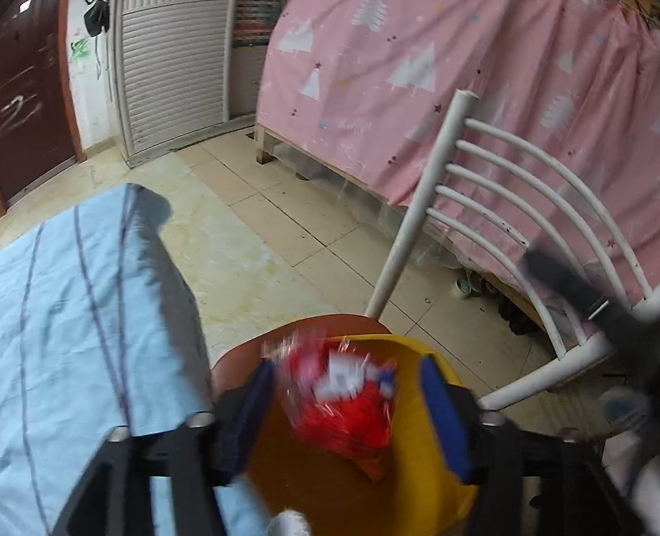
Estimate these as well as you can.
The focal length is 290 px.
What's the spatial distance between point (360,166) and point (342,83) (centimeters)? 37.7
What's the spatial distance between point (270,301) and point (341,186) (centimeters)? 63.1
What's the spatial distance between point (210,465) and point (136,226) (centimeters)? 18.9
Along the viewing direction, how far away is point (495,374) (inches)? 38.4
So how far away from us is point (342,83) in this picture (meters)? 1.049
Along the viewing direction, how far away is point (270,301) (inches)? 41.3
